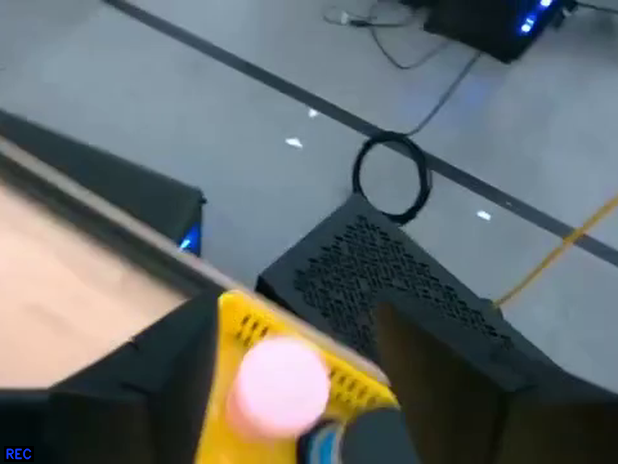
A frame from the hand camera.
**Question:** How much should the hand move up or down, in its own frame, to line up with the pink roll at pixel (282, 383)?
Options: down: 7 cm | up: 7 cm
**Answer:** down: 7 cm

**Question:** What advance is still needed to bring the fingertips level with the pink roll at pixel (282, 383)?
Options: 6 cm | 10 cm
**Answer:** 6 cm

